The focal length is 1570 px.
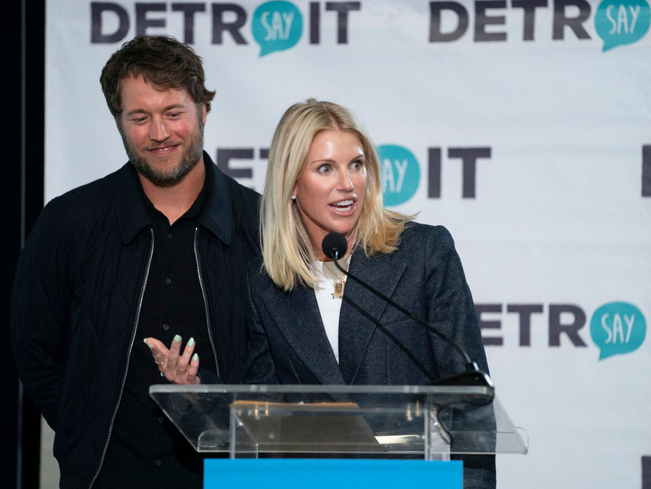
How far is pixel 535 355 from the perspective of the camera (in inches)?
277

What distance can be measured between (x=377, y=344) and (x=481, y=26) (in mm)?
2950

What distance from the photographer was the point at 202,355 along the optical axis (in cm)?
532

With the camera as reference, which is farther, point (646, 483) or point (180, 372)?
point (646, 483)

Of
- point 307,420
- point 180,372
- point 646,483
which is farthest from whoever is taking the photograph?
point 646,483

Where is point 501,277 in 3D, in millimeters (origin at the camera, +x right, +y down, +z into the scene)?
(789, 149, 7077)

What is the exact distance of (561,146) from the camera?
278 inches

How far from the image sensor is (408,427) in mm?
3361

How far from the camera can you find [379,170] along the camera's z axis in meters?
5.04

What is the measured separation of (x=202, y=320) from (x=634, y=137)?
253 cm

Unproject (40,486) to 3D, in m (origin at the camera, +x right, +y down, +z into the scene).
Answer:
(-1.36, 1.16, 7.54)

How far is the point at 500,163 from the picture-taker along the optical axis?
23.3 ft

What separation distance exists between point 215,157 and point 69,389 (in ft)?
7.37

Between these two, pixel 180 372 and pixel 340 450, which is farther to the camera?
pixel 180 372

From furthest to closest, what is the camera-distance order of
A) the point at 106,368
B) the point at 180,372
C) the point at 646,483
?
1. the point at 646,483
2. the point at 106,368
3. the point at 180,372

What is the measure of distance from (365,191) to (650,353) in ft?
7.91

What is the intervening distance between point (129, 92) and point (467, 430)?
2.50 metres

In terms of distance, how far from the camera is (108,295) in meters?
5.40

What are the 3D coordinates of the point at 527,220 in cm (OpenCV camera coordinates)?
(91, -11, 706)

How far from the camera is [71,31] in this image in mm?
7381

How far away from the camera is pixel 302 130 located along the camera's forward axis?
15.7ft

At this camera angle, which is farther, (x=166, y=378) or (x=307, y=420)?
(x=166, y=378)

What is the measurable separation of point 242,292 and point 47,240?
71 centimetres
